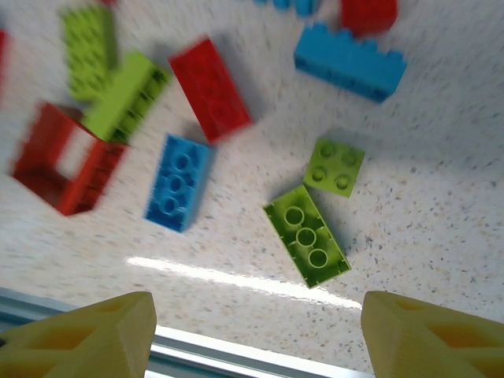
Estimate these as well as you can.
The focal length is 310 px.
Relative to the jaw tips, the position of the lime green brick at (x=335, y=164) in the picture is higher.
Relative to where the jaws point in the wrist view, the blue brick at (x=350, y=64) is 2.3 inches up.
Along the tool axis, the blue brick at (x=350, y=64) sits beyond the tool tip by 4.9 inches.
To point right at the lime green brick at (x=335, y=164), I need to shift 2.0 inches to the right and 0.0 inches up.
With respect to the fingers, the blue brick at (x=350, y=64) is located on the right.
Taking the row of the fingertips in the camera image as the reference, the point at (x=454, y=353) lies below it.
